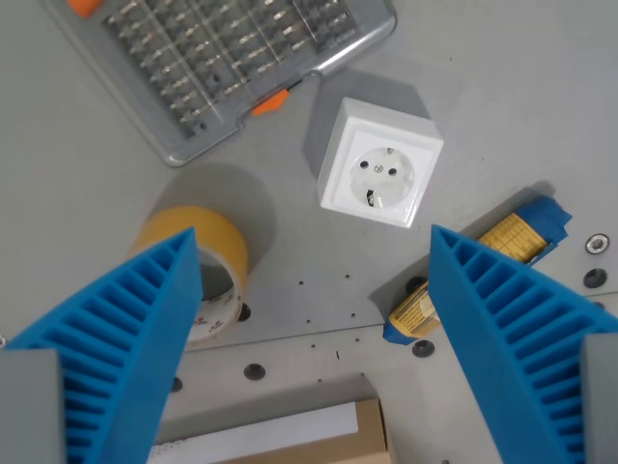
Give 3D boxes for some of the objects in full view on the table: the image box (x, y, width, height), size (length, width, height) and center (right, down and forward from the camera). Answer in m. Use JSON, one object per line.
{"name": "white power socket", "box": [318, 98, 125, 130], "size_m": [0.063, 0.062, 0.050], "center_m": [0.042, -0.048, 0.378]}

